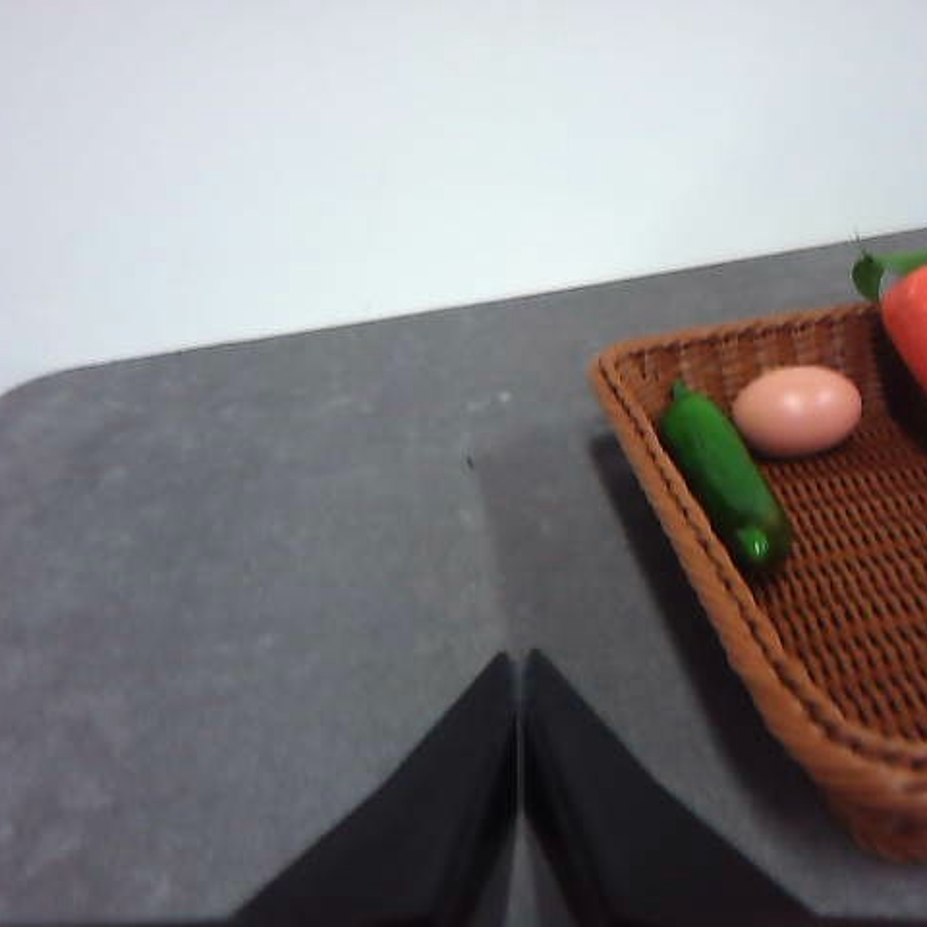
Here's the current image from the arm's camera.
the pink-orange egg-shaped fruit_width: 0.041 m
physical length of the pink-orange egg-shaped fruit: 0.058 m
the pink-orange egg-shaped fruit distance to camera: 0.404 m
